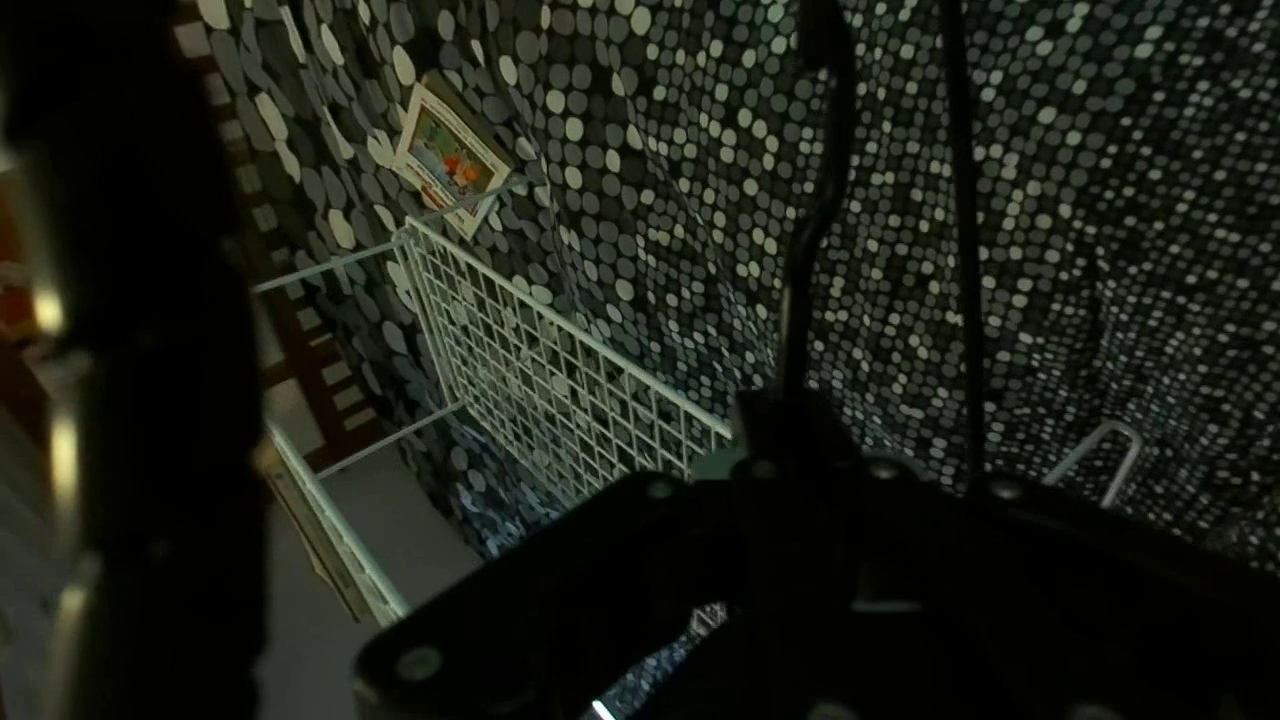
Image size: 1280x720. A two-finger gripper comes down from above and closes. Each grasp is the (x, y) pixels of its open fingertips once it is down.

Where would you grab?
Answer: [[953, 320], [1005, 326]]

